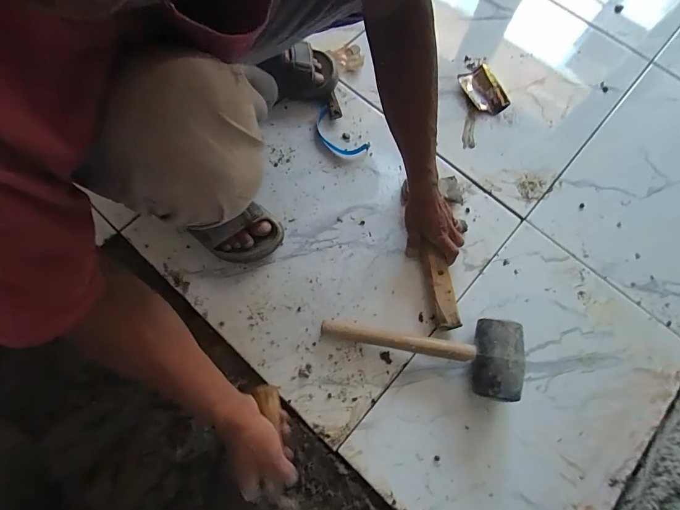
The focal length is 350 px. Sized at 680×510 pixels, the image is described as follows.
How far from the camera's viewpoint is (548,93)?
0.725m

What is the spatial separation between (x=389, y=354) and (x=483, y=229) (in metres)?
0.281

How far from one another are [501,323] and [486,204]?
9.44 inches

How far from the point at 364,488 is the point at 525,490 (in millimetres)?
231

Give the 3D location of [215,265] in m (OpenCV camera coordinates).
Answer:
(-0.208, 0.017, 0.586)

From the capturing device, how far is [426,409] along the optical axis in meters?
0.532

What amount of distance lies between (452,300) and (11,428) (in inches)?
26.16

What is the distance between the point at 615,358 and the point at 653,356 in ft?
0.205

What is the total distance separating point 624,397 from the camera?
0.545m

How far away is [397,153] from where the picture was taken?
665 mm

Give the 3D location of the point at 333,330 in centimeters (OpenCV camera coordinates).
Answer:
(-1.0, 12.0, 56.1)

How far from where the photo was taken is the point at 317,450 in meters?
0.512

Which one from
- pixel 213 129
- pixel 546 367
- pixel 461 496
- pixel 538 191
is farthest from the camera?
pixel 538 191

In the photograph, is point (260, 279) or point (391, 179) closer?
point (260, 279)

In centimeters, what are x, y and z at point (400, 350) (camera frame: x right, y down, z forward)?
(9.6, 15.1, 55.4)

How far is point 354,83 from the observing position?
72.7 centimetres

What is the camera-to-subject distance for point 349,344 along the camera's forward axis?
1.826 feet

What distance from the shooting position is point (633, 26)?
0.785m

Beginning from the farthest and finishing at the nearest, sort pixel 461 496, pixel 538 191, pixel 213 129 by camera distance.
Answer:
pixel 538 191 → pixel 461 496 → pixel 213 129

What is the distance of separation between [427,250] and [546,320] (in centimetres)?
22.8

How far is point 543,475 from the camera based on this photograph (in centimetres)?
51.0

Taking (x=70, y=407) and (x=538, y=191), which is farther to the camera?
(x=538, y=191)

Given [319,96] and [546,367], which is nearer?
[546,367]
